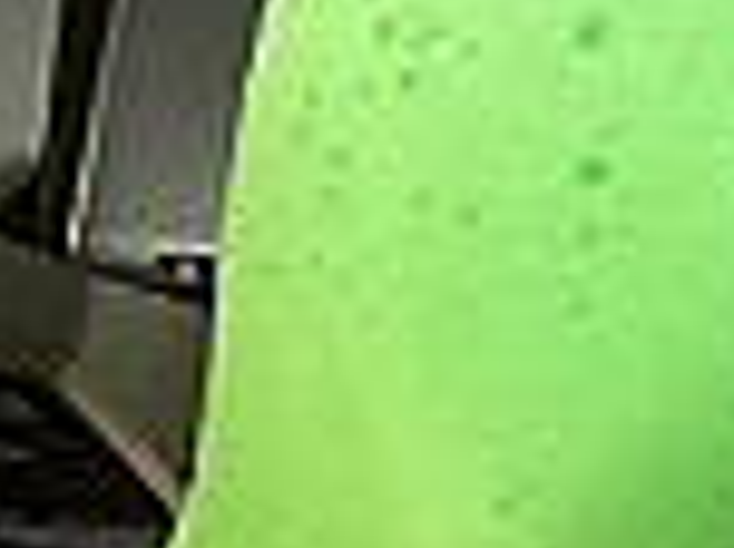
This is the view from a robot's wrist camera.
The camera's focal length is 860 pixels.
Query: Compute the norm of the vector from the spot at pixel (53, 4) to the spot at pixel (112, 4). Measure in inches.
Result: It's about 1.4 inches.
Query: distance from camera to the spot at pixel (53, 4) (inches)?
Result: Looks like 18.4 inches.
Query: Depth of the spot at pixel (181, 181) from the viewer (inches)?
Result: Looks like 18.3 inches.
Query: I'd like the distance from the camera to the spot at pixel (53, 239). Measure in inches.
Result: Looks like 18.2 inches.
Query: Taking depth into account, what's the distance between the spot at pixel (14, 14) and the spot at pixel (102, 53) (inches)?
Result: 1.8 inches
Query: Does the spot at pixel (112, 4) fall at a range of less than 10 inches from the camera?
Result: No.
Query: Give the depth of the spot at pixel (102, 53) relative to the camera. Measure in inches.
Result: Roughly 19.3 inches from the viewpoint.
